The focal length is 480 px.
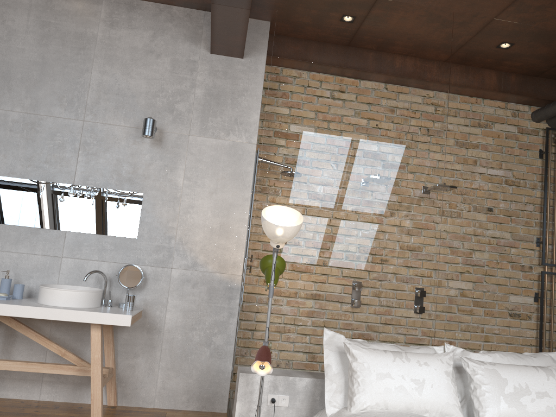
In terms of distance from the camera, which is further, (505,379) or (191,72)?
(191,72)

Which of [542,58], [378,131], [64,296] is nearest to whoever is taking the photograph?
[64,296]

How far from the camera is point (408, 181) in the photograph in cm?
364

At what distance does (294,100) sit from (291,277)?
1.31 m

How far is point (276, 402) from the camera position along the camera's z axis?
312 centimetres

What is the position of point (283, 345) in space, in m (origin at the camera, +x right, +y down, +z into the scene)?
(0.04, 0.96, 3.38)

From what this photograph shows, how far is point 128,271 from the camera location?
3.79 metres

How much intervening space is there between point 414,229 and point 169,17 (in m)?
2.75

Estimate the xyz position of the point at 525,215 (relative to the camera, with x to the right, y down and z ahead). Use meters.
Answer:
(1.92, 0.06, 3.74)

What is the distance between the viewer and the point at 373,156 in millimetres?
3624

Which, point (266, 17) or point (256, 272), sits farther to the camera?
point (266, 17)

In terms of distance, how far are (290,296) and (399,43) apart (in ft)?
6.96

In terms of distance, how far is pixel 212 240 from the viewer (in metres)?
4.02

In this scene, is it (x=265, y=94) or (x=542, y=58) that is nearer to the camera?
(x=542, y=58)

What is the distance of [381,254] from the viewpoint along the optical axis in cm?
355

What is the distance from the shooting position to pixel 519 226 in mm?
3719

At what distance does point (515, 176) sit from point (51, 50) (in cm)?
390

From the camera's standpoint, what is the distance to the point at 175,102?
4106mm

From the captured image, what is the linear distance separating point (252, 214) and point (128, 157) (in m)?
1.23

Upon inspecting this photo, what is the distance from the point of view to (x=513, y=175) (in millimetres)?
3763

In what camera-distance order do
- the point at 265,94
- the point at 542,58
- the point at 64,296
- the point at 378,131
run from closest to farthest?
the point at 64,296, the point at 378,131, the point at 542,58, the point at 265,94

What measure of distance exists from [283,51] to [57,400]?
10.5 ft

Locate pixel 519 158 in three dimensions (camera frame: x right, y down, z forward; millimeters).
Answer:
(1901, -395, 3785)
